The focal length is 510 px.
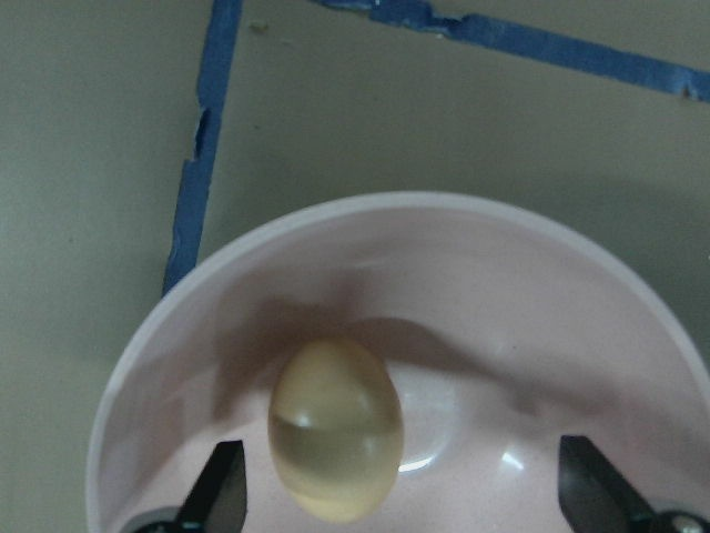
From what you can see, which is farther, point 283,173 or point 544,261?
point 283,173

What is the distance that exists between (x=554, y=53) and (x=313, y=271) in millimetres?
108

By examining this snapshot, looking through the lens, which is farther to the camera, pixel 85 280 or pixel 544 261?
pixel 85 280

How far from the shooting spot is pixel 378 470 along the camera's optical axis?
0.498 ft

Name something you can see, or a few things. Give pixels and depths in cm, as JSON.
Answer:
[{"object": "pink bowl", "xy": [498, 289], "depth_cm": 15.6}, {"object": "brown egg", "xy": [335, 444], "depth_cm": 14.9}]

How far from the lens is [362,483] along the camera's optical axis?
0.151 meters

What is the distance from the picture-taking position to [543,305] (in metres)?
0.148

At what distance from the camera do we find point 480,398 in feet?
0.582

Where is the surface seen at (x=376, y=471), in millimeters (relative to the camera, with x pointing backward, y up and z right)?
(-152, -60, 5)

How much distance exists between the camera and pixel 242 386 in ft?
0.542

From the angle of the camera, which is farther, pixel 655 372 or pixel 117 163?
pixel 117 163

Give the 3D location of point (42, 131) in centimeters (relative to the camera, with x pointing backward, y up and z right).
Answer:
(-17.2, 4.6, -10.6)

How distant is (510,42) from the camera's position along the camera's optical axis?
170 mm

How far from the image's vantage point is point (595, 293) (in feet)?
0.403

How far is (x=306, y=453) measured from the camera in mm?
150

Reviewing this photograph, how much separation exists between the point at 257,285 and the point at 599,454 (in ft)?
0.325

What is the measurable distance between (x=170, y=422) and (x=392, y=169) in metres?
0.104

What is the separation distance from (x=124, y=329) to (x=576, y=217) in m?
0.163
